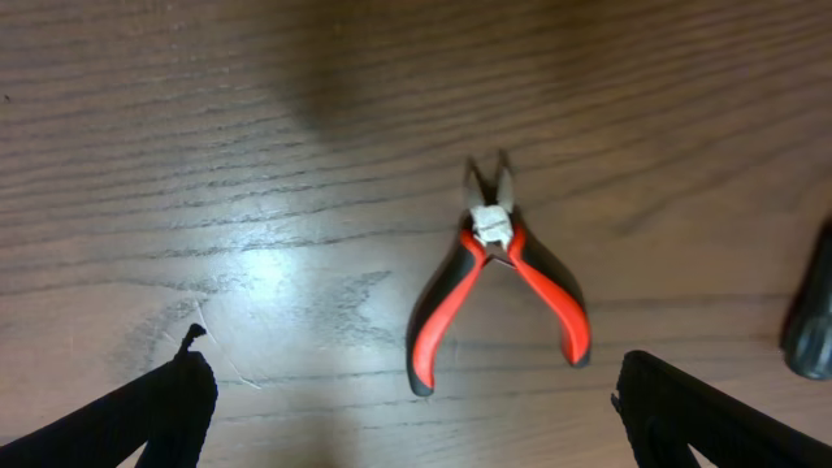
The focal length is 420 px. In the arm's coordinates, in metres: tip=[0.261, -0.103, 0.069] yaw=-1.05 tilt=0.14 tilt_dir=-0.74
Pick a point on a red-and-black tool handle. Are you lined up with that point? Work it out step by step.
Red-and-black tool handle: pixel (443, 297)
Spot straight below the gripper: (386, 241)
Gap right in the picture ≈ 0.022 m
Gap up in the picture ≈ -0.022 m
Picture right, in the arm's axes = (cos(yaw), sin(yaw)) = (cos(-1.05), sin(-1.05)) = (0.498, -0.867)
Picture up, in the arm's axes = (-sin(yaw), cos(yaw)) = (0.867, 0.498)
Move = gap right × picture right + gap up × picture up = 0.022 × (0.498, -0.867) + (-0.022) × (0.867, 0.498) = (-0.008, -0.030) m
Target = tip + move = (0.261, -0.103) + (-0.008, -0.030) = (0.253, -0.133) m
Distance to move = √((-0.008)² + (-0.030)²) = 0.031 m
Lined up (within 0.02 m)? 0.031 ≥ 0.02, so no
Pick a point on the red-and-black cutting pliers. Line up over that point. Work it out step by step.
Red-and-black cutting pliers: pixel (492, 225)
Spot straight below the gripper: (386, 241)
Gap right in the picture ≈ 0.040 m
Gap up in the picture ≈ 0.009 m
Picture right, in the arm's axes = (cos(yaw), sin(yaw)) = (cos(-1.05), sin(-1.05)) = (0.498, -0.867)
Picture up, in the arm's axes = (-sin(yaw), cos(yaw)) = (0.867, 0.498)
Move = gap right × picture right + gap up × picture up = 0.040 × (0.498, -0.867) + 0.009 × (0.867, 0.498) = (0.028, -0.030) m
Target = tip + move = (0.261, -0.103) + (0.028, -0.030) = (0.289, -0.133) m
Distance to move = √(0.028² + (-0.030)²) = 0.041 m
Lined up before moving (within 0.02 m)? 0.041 ≥ 0.02, so no
